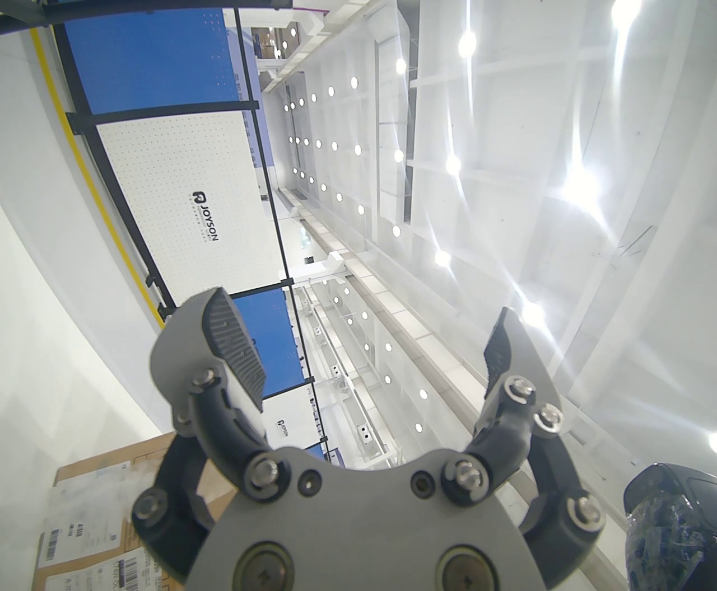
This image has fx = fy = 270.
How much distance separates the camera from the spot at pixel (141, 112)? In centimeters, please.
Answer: About 166.7 centimeters
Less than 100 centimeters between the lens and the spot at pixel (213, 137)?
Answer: No
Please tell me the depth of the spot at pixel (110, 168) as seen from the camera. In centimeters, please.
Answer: About 172.2 centimeters
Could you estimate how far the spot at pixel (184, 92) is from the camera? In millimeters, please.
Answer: About 1725 millimeters
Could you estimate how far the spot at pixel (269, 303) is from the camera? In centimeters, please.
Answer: About 264.8 centimeters
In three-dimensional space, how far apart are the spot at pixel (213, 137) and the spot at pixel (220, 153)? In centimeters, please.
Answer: About 10.9 centimeters
